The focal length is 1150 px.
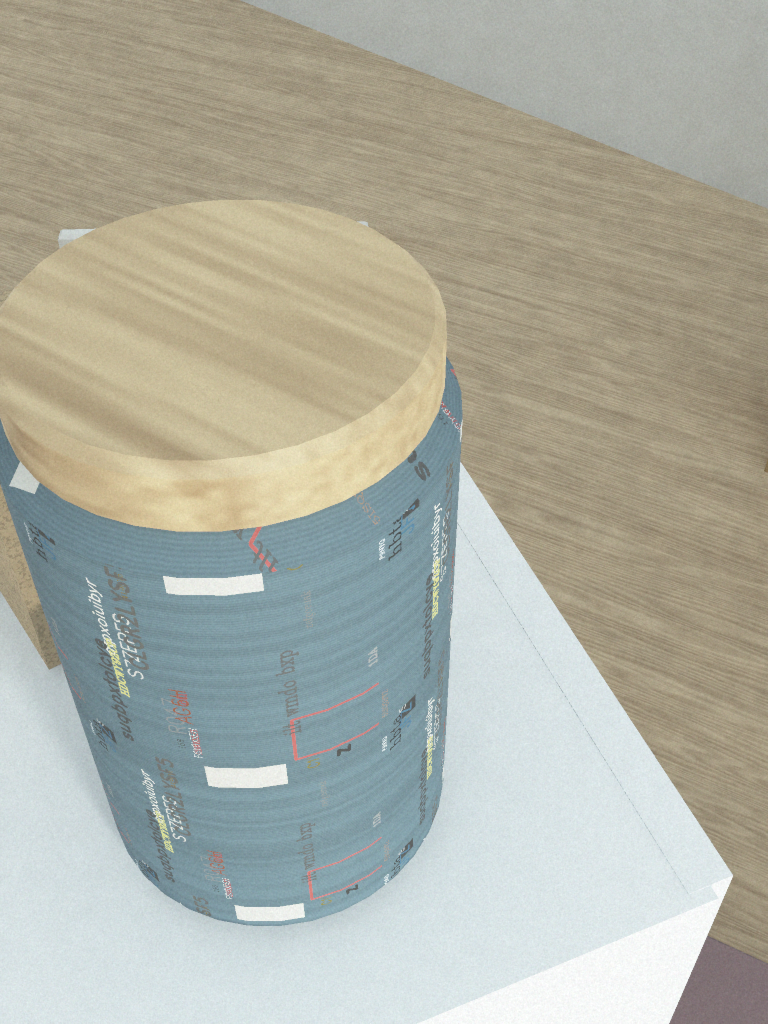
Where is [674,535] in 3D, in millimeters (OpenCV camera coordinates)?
(585, 47, 2323)

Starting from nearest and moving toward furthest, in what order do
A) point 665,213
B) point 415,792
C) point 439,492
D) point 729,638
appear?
1. point 439,492
2. point 415,792
3. point 729,638
4. point 665,213

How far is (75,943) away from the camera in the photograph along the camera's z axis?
0.883 feet

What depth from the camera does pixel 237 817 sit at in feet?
0.76

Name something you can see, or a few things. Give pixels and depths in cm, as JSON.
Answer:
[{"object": "jar", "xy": [243, 540], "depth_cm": 18.0}]

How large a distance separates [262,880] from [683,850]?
0.11m

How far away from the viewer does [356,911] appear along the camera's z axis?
274 millimetres

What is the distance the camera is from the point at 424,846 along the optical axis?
11.26 inches

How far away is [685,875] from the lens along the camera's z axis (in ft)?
0.92

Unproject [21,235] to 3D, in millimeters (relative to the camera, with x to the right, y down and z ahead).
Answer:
(-984, -751, 3129)

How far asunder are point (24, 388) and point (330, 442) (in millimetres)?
50

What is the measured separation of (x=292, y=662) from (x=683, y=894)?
135 mm

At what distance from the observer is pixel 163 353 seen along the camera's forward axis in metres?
0.19

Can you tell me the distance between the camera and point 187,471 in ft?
0.56

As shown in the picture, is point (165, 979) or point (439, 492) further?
point (165, 979)

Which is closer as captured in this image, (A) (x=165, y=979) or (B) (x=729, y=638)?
(A) (x=165, y=979)

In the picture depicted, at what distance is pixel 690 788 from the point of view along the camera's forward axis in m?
1.92

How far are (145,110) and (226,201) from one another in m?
3.69
